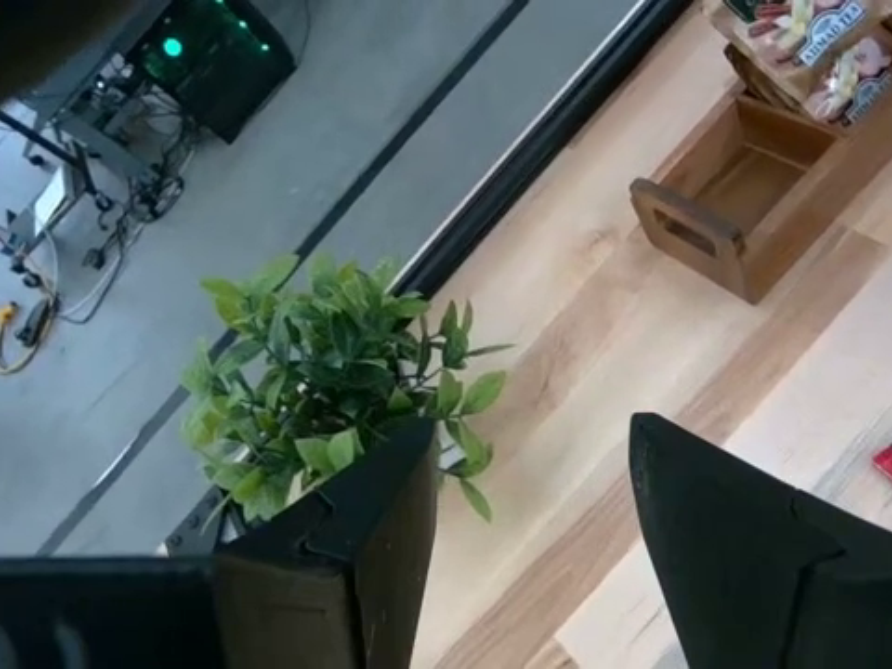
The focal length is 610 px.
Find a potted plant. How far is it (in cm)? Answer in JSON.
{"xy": [324, 372], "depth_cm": 29.9}
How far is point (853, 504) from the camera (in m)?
0.272
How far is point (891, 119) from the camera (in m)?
0.305
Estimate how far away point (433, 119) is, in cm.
199.0
